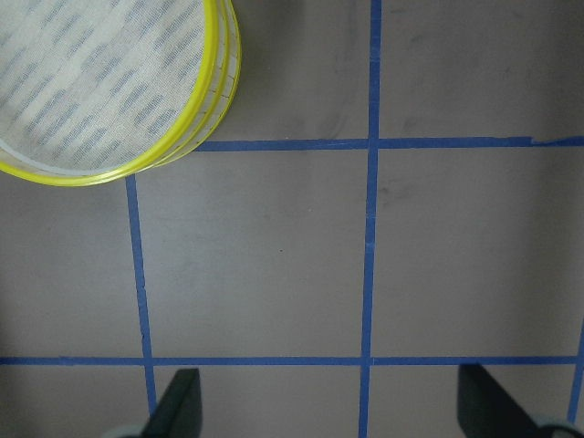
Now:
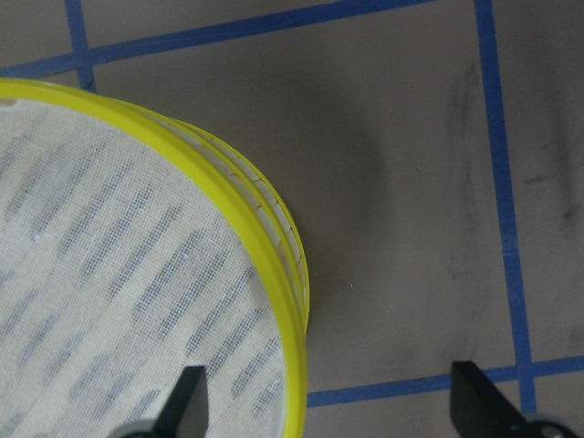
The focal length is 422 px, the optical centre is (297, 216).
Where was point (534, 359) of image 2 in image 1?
[380, 136]
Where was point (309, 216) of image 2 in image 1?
[246, 14]
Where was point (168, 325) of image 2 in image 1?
[144, 29]
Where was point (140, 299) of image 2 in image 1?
[129, 10]
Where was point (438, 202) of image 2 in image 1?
[332, 17]
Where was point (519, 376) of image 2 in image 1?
[369, 146]
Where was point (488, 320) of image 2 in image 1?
[354, 105]
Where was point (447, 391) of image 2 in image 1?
[322, 150]
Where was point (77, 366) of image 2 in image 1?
[87, 48]
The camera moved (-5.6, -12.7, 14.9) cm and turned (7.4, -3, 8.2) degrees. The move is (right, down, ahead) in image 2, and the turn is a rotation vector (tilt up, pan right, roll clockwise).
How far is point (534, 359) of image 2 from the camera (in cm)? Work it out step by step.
In image 1: (380, 136)
Lens distortion: small
Without the rotation = (380, 136) rotated by (-7.4, 3, -8.2) degrees = (393, 178)
Disparity in y = 178 - 359 = -181 px
Pixels from centre = 178 - 216 = -38 px
Depth = (focal length * move down - pixels from centre * move ahead) / disparity = (422 * (-12.7) - (-38) * 14.9) / (-181) = (-5359.4 - (-566.2)) / (-181) = -4793.2 / (-181) = 26.5 cm
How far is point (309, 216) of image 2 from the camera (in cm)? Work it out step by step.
In image 1: (246, 14)
Lens distortion: small
Without the rotation = (246, 14) rotated by (-7.4, 3, -8.2) degrees = (247, 85)
Disparity in y = 85 - 216 = -131 px
Pixels from centre = 85 - 216 = -131 px
Depth = (focal length * move down - pixels from centre * move ahead) / disparity = (422 * (-12.7) - (-131) * 14.9) / (-131) = (-5359.4 - (-1951.9)) / (-131) = -3407.5 / (-131) = 26.0 cm
